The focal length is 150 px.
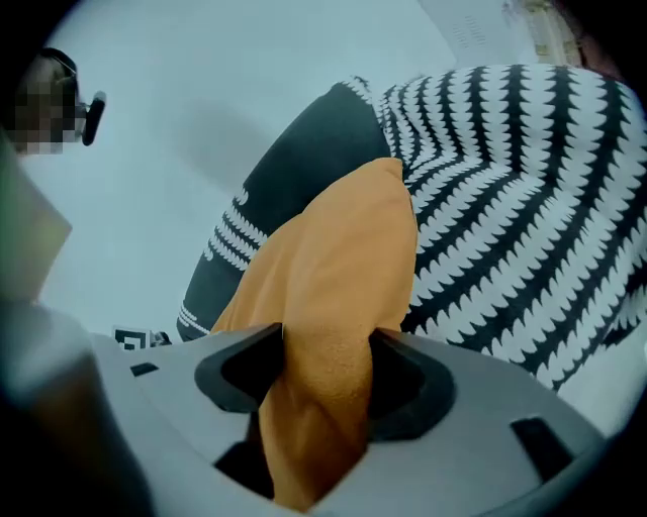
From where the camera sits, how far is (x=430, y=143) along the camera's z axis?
256 millimetres

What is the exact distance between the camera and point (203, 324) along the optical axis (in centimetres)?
66.8

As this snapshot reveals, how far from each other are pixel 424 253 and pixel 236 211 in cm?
49.7

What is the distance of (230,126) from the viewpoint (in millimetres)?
320

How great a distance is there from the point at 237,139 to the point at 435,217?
537 millimetres

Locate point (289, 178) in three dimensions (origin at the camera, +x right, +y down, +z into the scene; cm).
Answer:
(-9.5, -22.1, 39.3)

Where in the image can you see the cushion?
[325,302]

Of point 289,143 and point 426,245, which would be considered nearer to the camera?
point 426,245

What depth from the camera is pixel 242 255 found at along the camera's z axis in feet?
1.62

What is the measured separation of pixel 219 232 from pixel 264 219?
0.581 ft

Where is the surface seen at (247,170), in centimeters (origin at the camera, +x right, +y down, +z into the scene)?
(-23.9, -27.3, 41.0)

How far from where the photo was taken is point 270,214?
435 millimetres

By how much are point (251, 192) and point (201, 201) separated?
205 millimetres

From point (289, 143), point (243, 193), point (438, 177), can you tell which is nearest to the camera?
point (438, 177)

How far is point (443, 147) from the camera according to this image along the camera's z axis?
0.758 ft

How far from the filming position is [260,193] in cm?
40.6

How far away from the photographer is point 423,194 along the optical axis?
243 millimetres

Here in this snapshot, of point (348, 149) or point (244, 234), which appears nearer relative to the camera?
point (348, 149)
